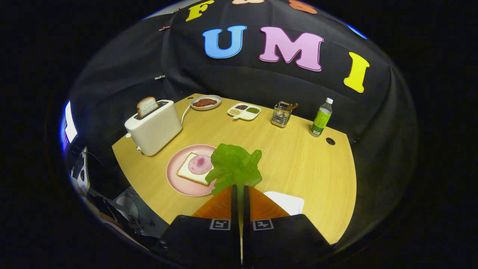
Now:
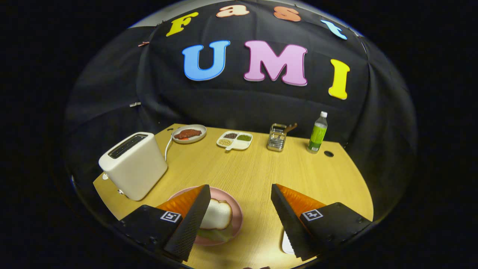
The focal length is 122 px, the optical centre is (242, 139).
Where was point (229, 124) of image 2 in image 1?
[243, 98]
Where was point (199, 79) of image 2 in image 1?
[218, 57]
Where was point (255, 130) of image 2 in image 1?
[265, 105]
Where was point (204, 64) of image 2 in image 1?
[222, 45]
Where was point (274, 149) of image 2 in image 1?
[277, 124]
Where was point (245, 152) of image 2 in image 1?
[250, 122]
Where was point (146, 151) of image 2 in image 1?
[165, 115]
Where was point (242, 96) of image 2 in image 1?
[258, 74]
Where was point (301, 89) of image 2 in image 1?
[315, 74]
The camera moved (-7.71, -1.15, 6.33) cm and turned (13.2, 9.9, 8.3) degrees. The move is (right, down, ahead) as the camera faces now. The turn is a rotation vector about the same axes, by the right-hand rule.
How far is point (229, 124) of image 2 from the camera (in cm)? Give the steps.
Match in image 1: (243, 98)
Lens distortion: too large to triangulate
Estimated depth ≈ 75.2 cm
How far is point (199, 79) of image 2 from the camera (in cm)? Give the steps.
Match in image 1: (218, 57)
Lens distortion: too large to triangulate
Estimated depth ≈ 62.3 cm
